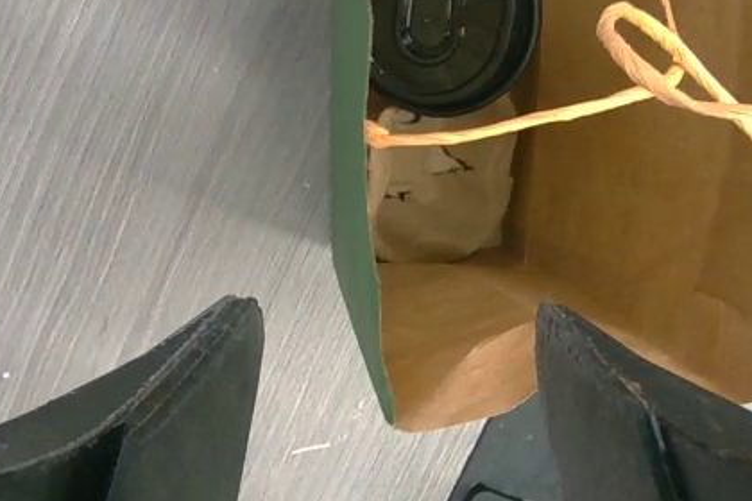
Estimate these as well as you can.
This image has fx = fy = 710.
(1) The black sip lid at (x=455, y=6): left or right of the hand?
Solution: right
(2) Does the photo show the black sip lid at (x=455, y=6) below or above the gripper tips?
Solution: above
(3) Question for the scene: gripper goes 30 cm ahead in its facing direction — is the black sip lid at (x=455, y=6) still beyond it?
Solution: no
